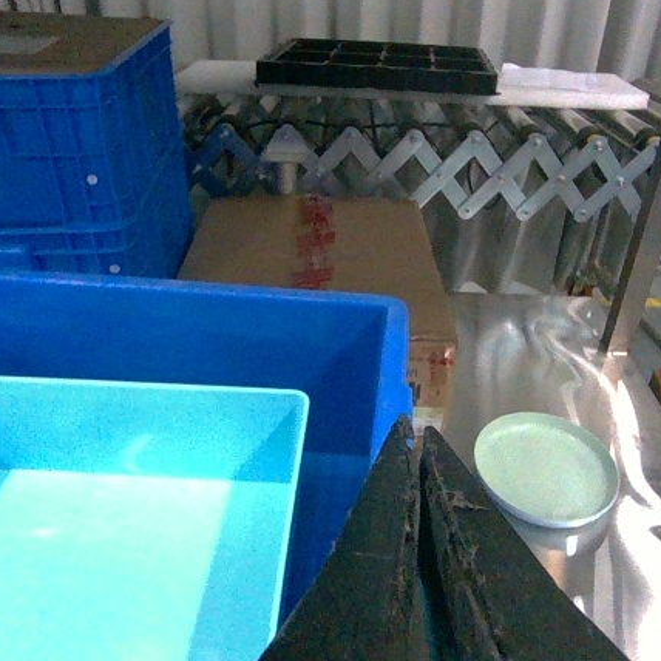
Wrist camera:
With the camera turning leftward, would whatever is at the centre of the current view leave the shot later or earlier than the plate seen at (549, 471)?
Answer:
later
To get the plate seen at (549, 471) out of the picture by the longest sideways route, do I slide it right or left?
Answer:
left
